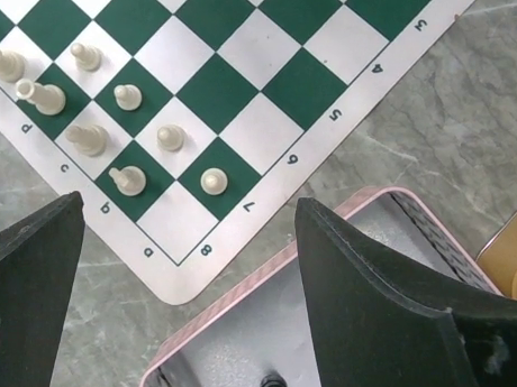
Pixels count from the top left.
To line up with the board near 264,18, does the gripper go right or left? Right.
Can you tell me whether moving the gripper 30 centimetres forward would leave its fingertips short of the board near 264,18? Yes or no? No.
